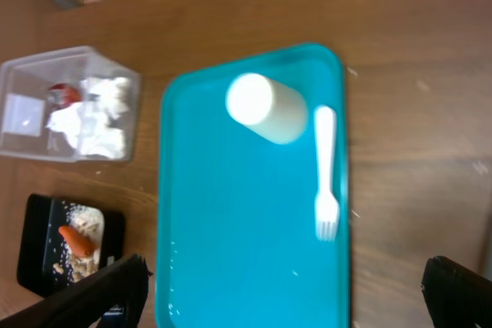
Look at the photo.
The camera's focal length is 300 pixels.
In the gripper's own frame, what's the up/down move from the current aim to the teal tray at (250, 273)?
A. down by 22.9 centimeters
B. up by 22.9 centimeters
A. down by 22.9 centimeters
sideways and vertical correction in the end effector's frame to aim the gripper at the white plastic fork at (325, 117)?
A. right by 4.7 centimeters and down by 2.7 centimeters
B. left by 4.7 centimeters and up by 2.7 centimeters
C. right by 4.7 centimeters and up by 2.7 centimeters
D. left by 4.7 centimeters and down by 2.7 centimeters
A. right by 4.7 centimeters and down by 2.7 centimeters
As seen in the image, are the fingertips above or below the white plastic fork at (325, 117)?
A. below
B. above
A. below
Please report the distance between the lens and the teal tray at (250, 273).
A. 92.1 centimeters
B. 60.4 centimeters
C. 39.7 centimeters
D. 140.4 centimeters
C. 39.7 centimeters
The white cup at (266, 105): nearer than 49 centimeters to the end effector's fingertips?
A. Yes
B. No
A. Yes
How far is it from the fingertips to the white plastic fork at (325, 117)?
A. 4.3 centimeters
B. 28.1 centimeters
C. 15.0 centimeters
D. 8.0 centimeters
B. 28.1 centimeters
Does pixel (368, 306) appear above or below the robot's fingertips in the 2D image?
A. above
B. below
B. below
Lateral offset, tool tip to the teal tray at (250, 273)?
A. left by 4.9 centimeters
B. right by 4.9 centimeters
A. left by 4.9 centimeters
